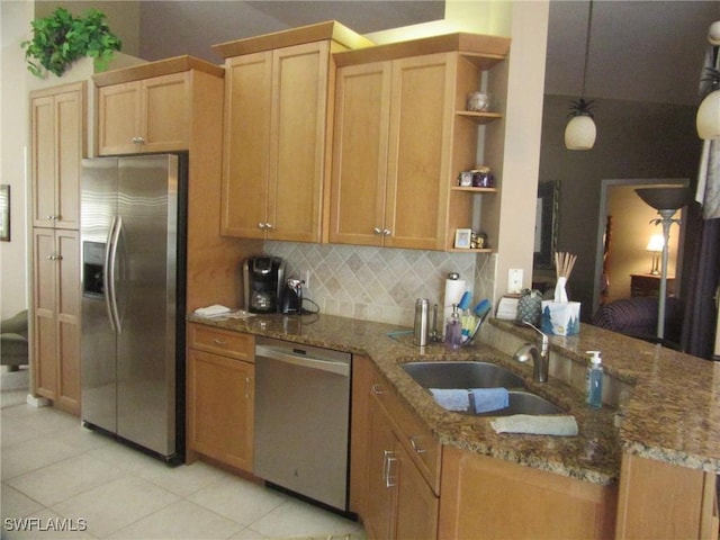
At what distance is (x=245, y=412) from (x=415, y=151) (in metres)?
1.69

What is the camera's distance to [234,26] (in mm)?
4594

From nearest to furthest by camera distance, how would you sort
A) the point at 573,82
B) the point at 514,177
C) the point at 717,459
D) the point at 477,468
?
1. the point at 717,459
2. the point at 477,468
3. the point at 514,177
4. the point at 573,82

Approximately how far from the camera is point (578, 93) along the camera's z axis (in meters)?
5.51

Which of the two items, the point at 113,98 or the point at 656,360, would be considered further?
the point at 113,98

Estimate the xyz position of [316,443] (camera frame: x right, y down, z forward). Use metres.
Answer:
(-0.22, 0.88, 2.53)

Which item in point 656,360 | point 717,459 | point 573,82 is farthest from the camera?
point 573,82

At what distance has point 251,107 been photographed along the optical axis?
297 cm

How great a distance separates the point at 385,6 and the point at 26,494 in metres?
3.98

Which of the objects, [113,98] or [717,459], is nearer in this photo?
[717,459]

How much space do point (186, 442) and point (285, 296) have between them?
1057 millimetres

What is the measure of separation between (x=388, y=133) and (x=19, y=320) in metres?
3.81

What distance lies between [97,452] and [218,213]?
1697 millimetres

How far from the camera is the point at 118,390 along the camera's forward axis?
315 centimetres

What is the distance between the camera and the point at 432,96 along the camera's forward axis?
247cm

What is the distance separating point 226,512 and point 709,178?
3.41 metres

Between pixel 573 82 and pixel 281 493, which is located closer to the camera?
pixel 281 493

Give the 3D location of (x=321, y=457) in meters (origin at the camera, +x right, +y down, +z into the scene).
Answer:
(-0.20, 0.95, 2.52)

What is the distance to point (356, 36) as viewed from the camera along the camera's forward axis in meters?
2.79

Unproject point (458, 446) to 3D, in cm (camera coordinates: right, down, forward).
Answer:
(27, 48, 135)

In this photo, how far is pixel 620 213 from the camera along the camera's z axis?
232 inches

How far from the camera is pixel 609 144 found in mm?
5500

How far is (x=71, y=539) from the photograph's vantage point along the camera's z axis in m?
2.31
